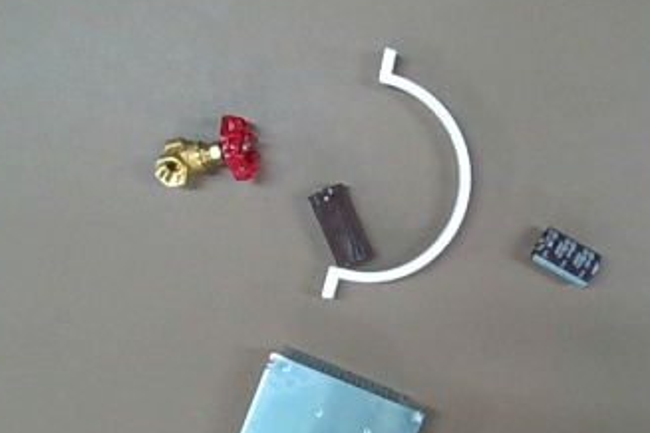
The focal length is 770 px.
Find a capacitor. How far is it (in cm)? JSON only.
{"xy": [565, 253], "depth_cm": 59.2}
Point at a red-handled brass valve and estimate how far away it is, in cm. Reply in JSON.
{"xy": [209, 155], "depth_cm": 59.4}
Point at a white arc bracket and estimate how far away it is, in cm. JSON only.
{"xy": [464, 181], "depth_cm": 59.2}
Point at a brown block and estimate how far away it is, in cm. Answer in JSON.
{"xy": [338, 225], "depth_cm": 60.5}
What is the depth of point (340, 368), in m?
0.64
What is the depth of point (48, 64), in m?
0.62
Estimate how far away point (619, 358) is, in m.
0.63
